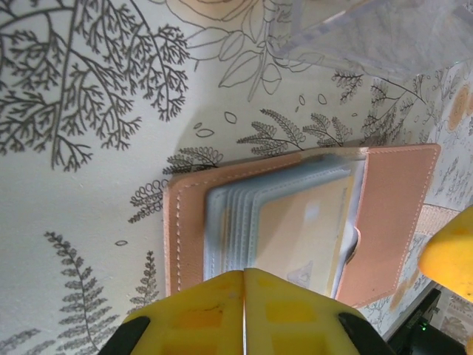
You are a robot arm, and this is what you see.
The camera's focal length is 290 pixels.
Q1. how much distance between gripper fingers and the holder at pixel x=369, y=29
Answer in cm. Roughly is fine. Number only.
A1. 12

